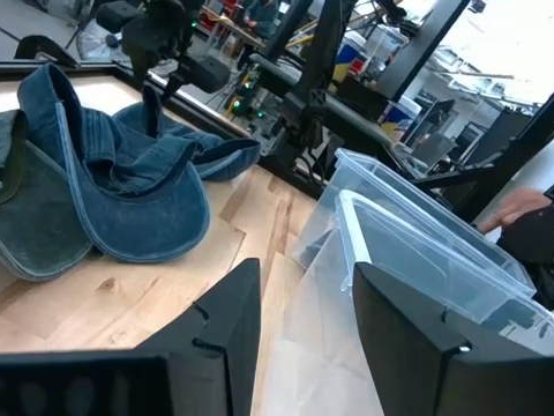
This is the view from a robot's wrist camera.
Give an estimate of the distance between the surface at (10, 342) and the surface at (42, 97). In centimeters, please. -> Roughly 12.7cm in a straight line.
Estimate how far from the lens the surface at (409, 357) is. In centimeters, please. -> Estimated at 7.1cm.
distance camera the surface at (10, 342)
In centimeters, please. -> Depth: 17.8cm.
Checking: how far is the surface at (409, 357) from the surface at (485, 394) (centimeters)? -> Around 2.1cm.
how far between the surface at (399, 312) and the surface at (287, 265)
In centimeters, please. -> Just about 27.4cm.
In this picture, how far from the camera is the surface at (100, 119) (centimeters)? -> I'd estimate 23.4cm.
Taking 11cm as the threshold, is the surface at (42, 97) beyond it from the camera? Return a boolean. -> True
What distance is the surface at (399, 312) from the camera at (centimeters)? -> Maybe 7.5cm.
